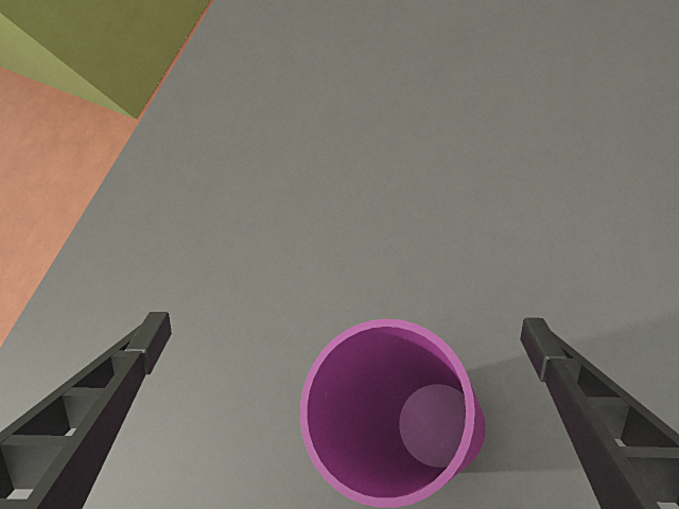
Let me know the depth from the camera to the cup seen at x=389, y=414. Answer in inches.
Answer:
Maybe 11.1 in.
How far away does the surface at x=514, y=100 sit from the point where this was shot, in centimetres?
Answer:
It's roughly 33.4 cm from the lens.
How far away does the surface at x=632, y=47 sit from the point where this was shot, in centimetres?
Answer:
The depth is 31.7 cm.
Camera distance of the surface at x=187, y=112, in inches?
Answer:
About 17.2 in.
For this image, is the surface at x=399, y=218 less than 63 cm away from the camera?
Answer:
Yes.
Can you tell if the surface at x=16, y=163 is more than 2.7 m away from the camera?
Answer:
No.
